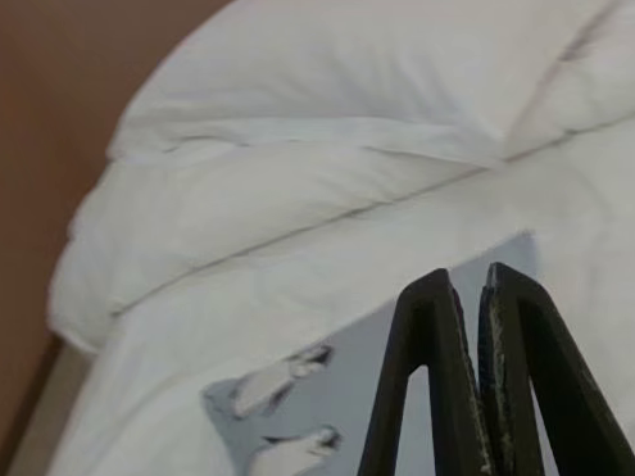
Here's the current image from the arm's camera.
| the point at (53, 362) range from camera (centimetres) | 231.9 |
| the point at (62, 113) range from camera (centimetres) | 275.7 |
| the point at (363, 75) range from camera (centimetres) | 117.3 |
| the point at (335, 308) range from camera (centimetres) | 104.2 |
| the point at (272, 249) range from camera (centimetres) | 121.0 |
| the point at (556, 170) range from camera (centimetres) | 109.4 |
